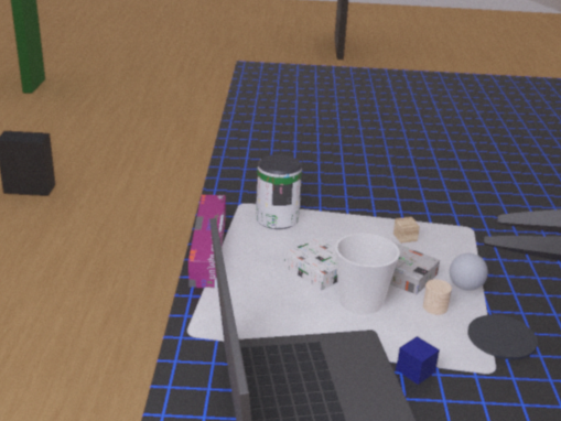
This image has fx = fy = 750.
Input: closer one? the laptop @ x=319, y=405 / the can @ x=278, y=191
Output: Closer: the laptop
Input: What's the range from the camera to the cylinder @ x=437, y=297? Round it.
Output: That's 107 cm.
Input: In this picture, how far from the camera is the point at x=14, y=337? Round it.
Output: 194 cm, roughly.
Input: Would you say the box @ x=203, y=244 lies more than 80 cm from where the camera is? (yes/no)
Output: yes
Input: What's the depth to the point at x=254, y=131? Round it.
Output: About 165 cm from the camera.
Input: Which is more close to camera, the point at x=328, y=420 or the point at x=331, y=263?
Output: The point at x=328, y=420 is nearer.
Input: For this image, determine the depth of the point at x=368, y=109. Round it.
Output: About 180 cm.
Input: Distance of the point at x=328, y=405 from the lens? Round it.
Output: Estimated at 89 cm.
